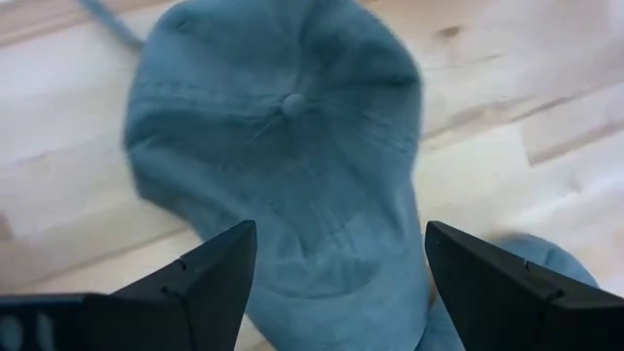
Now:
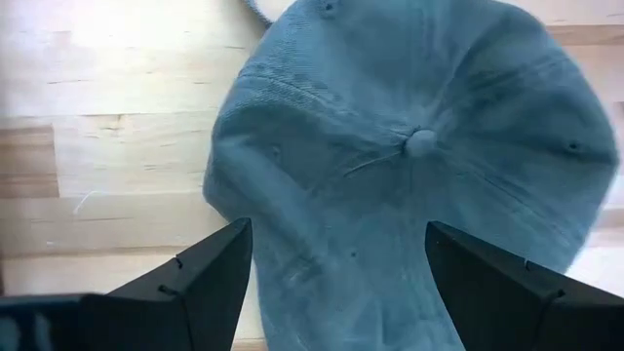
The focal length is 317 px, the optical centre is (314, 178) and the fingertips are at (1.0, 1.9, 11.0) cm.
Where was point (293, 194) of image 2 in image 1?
[206, 172]
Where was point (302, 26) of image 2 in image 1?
[166, 43]
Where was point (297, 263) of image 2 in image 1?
[224, 223]
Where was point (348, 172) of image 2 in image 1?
[249, 142]
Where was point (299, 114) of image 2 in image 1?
[184, 112]
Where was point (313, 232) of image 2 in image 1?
[233, 196]
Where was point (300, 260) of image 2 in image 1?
[225, 220]
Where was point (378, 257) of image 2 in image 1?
[292, 201]
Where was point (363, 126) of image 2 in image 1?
[240, 106]
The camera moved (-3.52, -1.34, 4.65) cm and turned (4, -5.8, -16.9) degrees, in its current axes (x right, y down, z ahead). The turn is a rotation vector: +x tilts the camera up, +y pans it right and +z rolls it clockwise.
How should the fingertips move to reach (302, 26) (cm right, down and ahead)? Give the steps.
Match in image 1: (166, 43)
Lens distortion: small
Without the rotation = (166, 43) rotated by (-4, 5.8, 16.9) degrees = (246, 42)
Disparity in x = 246 - 302 = -56 px
Pixels from centre = 246 - 314 = -68 px
Depth = (focal length · move right - pixels from centre · move ahead) / disparity = (317 · (-3.52) - (-68) · 4.65) / (-56) = (-1115.84 - (-316.2)) / (-56) = -799.64 / (-56) = 14.3 cm
Right of the camera = (x - centre x) · depth / focal length = (302 - 314) · 14.3 / 317 = -0.5 cm
Down from the camera = (y - centre y) · depth / focal length = (26 - 178) · 14.3 / 317 = -6.9 cm
From the fingertips = (right, down, depth) - fingertips = (-0.5, -6.9, 14.3) - (1.0, 1.9, 11.0) = (-1.5, -8.8, 3.3) cm
Is that point where the fingertips would close? no
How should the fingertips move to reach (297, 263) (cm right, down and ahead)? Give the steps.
Match in image 1: (224, 223)
Lens distortion: small
Without the rotation = (224, 223) rotated by (-4, 5.8, 16.9) degrees = (245, 221)
Disparity in x = 245 - 297 = -52 px
Pixels from centre = 245 - 314 = -69 px
Depth = (focal length · move right - pixels from centre · move ahead) / disparity = (317 · (-3.52) - (-69) · 4.65) / (-52) = (-1115.84 - (-320.85)) / (-52) = -794.99 / (-52) = 15.3 cm
Right of the camera = (x - centre x) · depth / focal length = (297 - 314) · 15.3 / 317 = -0.8 cm
Down from the camera = (y - centre y) · depth / focal length = (263 - 178) · 15.3 / 317 = 4.1 cm
From the fingertips = (right, down, depth) - fingertips = (-0.8, 4.1, 15.3) - (1.0, 1.9, 11.0) = (-1.8, 2.2, 4.3) cm
Is that point where the fingertips would close? no
